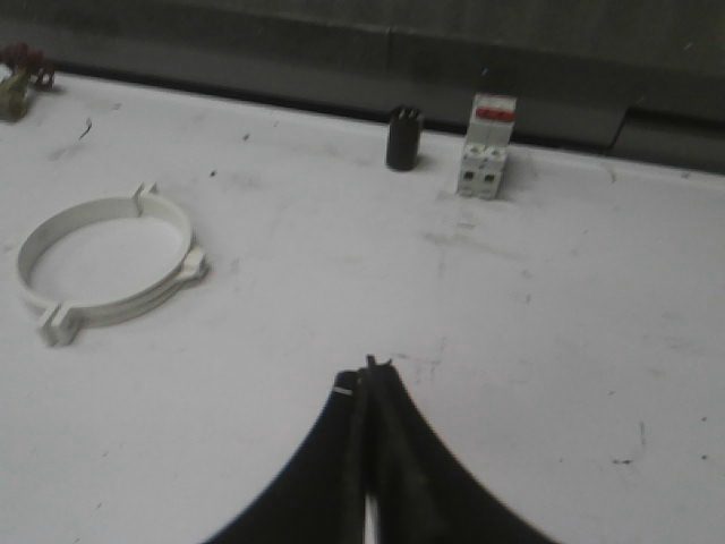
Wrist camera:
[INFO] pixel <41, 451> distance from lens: 31.6 cm.
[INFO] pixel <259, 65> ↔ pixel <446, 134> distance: 20.2 cm.
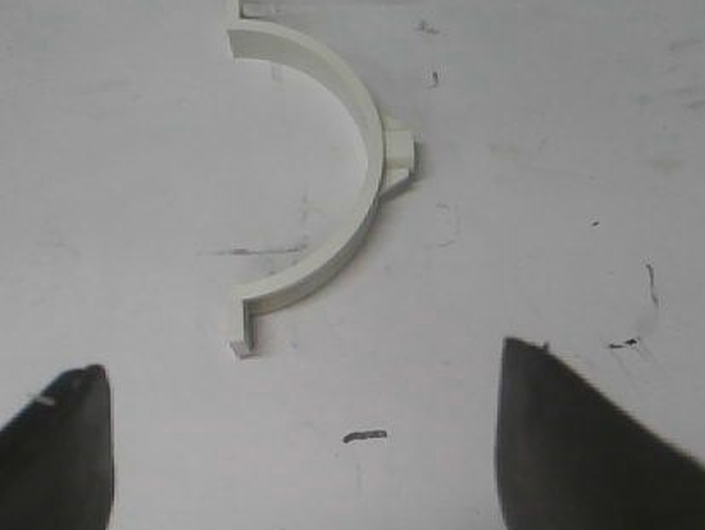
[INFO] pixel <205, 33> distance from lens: 35.8 cm.
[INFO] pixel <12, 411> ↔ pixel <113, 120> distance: 12.2 cm.
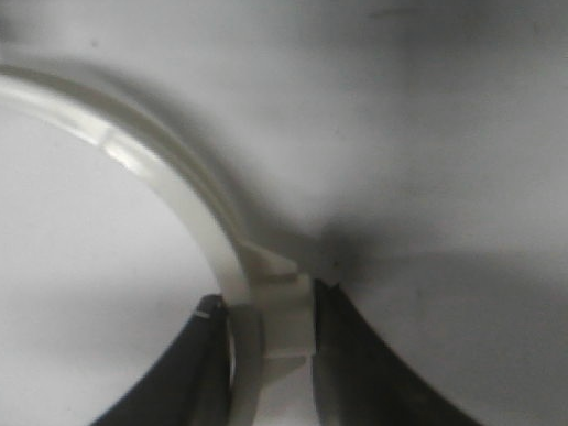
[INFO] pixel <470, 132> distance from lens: 12.1 cm.
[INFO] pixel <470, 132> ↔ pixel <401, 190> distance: 2.0 cm.
